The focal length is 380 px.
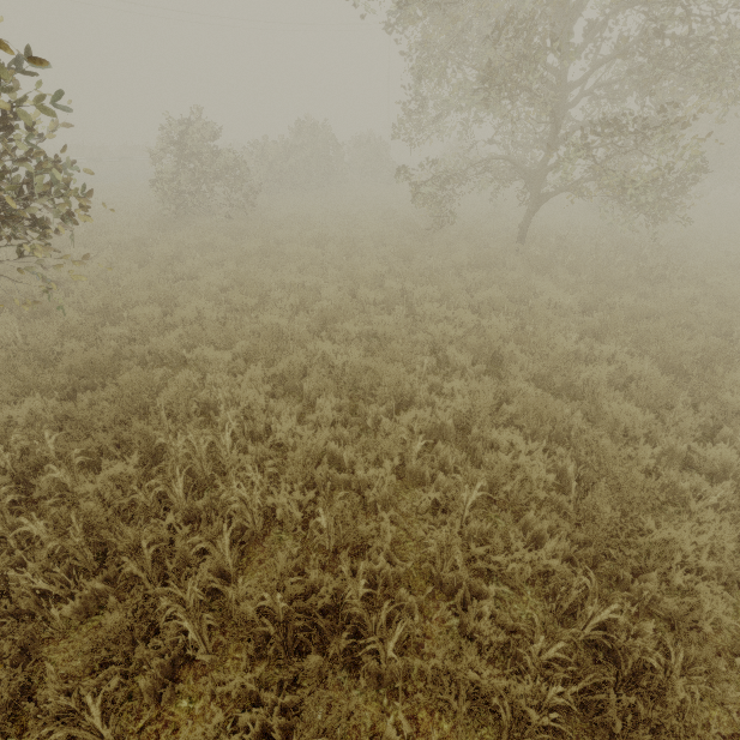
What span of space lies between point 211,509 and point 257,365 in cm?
248

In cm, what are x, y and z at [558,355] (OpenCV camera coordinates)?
(296, -22, 600)

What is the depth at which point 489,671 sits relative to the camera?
2455 mm

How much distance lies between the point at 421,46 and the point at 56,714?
13.6 m

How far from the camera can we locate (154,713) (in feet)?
9.10

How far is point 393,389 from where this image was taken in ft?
18.2

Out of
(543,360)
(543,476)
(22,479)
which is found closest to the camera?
(543,476)

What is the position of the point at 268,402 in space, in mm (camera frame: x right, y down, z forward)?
(-1474, 473, 5573)

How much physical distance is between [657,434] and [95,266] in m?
11.5

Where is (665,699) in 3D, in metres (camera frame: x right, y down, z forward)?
(1.96, 2.19, 2.49)

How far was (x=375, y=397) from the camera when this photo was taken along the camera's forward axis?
555 cm

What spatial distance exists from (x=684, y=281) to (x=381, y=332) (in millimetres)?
7725

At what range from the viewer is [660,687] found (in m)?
2.63

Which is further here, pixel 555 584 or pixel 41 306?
pixel 41 306

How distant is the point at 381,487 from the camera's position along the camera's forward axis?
13.8 feet

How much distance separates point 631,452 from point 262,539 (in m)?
4.27

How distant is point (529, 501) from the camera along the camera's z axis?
430 cm

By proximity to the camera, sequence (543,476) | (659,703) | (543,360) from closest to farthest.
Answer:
(659,703) → (543,476) → (543,360)

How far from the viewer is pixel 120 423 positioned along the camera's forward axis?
214 inches

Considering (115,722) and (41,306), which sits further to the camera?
(41,306)

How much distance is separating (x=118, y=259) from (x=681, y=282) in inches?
550

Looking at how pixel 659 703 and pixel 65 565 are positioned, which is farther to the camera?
pixel 65 565

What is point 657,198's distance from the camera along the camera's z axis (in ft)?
32.6
